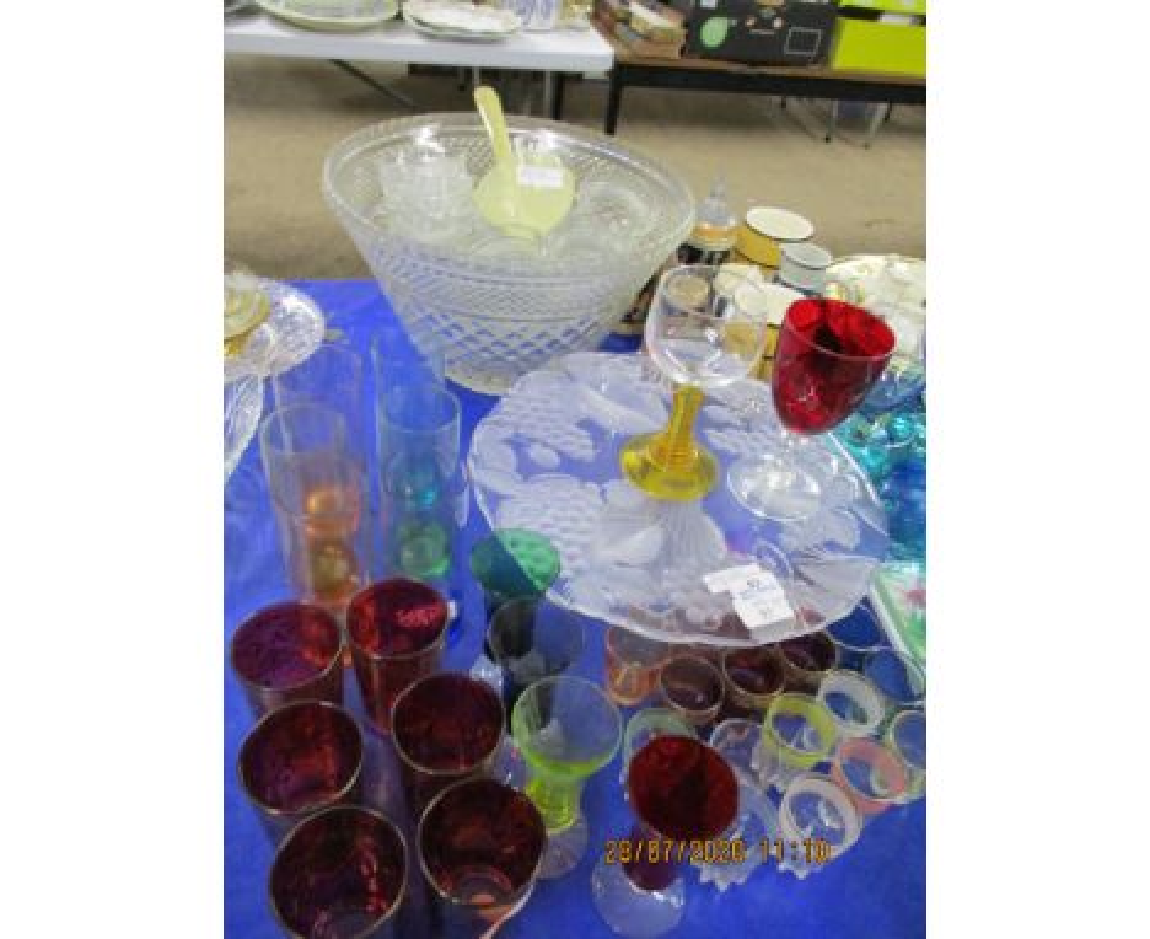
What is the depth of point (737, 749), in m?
0.604
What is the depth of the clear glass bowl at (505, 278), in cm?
83.3
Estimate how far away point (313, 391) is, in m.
0.784
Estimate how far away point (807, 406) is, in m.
0.662
